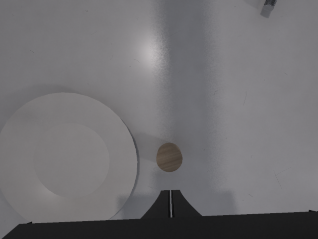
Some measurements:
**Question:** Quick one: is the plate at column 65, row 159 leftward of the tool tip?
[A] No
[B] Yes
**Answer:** [B]

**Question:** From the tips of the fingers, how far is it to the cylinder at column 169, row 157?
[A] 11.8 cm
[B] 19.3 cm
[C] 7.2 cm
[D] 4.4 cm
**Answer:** [C]

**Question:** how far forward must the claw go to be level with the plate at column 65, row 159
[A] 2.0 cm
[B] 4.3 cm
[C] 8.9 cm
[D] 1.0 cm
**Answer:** [C]

